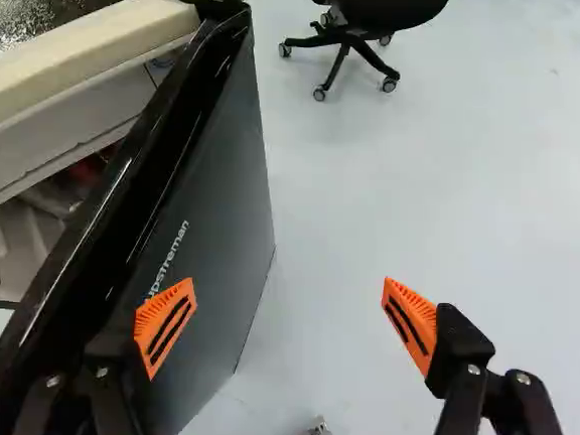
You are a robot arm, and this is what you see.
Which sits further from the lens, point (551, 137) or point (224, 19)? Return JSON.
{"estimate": "point (551, 137)"}
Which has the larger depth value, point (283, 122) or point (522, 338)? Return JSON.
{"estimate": "point (283, 122)"}
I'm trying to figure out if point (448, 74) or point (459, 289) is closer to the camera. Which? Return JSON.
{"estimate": "point (459, 289)"}
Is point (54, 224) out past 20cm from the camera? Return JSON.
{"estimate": true}
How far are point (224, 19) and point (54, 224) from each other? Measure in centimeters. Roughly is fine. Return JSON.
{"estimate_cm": 58}
